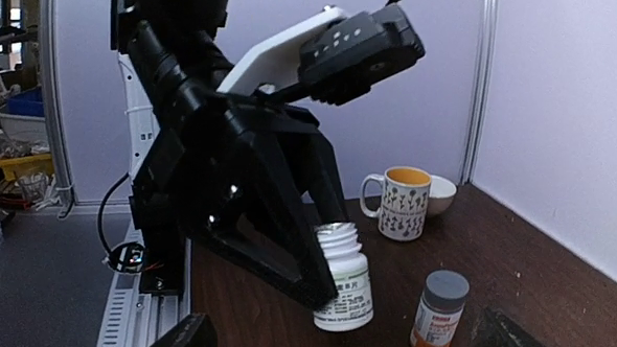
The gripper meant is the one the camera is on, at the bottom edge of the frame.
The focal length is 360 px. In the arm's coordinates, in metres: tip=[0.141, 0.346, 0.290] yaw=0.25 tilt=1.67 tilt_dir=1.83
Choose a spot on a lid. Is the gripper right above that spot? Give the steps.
Lid: at (447, 286)
Where the gripper would land: below the image
Offset right in the image ≈ 0.123 m
Offset up in the image ≈ 0.230 m
Image right, in the arm's axes = (cos(yaw), sin(yaw)) = (cos(0.25), sin(0.25)) = (0.969, 0.247)
Image up, in the arm's axes = (-sin(yaw), cos(yaw)) = (-0.247, 0.969)
Move = offset right × image right + offset up × image up = 0.123 × (0.969, 0.247) + 0.230 × (-0.247, 0.969) = (0.062, 0.253) m
New position = tip + move = (0.141, 0.346) + (0.062, 0.253) = (0.203, 0.599) m
Length of the move = √(0.062² + 0.253²) = 0.260 m
Lined up (within 0.02 m)? 0.260 ≥ 0.02, so no
